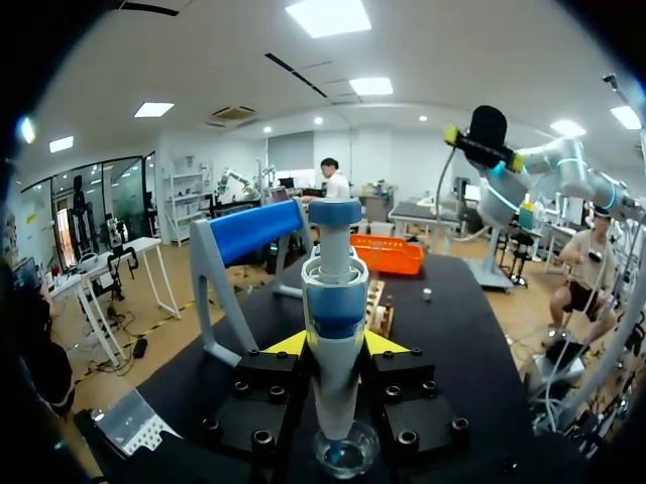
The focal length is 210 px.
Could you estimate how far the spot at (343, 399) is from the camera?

Approx. 10.0 centimetres.

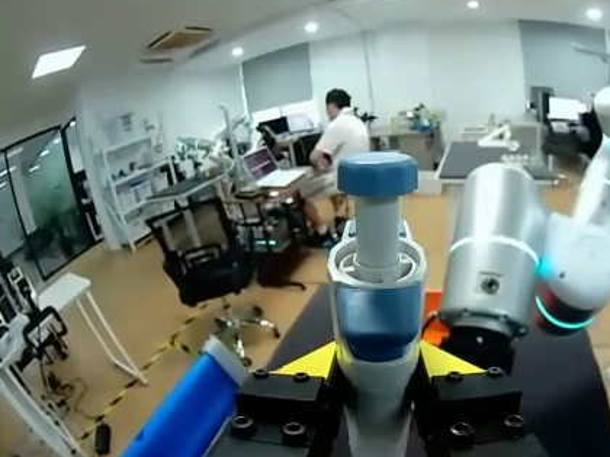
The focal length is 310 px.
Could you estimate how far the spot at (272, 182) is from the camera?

Approx. 224.0 centimetres.

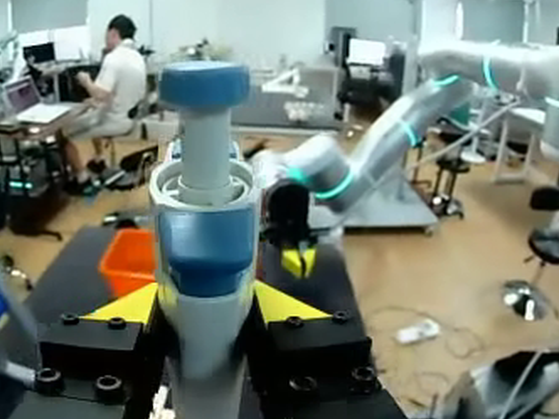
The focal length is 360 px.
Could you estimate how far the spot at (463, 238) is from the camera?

Approx. 243.5 centimetres.

